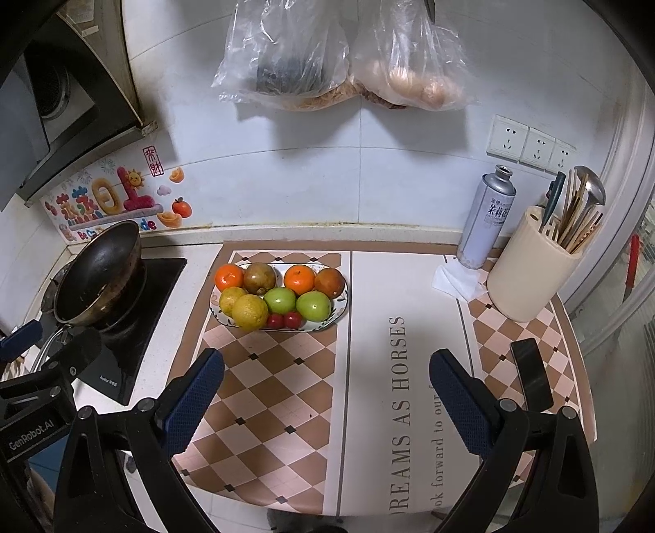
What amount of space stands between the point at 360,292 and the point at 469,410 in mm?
433

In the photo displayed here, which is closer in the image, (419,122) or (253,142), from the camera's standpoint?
(419,122)

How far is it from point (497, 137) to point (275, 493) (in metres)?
0.735

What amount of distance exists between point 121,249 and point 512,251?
90.5 centimetres

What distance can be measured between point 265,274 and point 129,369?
373 mm

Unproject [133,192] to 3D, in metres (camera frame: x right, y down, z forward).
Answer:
(-0.525, -0.234, 0.514)

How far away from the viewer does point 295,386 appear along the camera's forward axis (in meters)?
0.388

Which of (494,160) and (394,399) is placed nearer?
(394,399)

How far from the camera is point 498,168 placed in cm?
36.6

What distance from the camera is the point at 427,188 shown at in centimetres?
48.6

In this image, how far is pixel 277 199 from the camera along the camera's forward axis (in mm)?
540

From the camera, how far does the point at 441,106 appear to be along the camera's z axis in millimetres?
272

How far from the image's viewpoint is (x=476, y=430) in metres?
0.065

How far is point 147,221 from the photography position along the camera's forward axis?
0.596 metres

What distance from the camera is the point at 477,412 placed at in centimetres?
6.7

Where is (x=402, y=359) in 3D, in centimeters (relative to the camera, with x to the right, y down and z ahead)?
(13.2, 13.8, 40.8)

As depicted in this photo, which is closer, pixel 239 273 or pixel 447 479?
pixel 447 479

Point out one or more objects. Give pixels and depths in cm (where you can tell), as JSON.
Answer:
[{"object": "cream utensil holder", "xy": [532, 263], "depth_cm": 33.8}, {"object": "spray can", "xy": [487, 217], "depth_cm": 42.4}, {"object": "dark phone", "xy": [530, 375], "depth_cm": 34.0}, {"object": "black wok", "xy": [98, 271]}, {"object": "patterned white plate", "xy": [342, 306], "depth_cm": 45.7}, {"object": "paper tissue", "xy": [457, 279], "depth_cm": 48.9}]
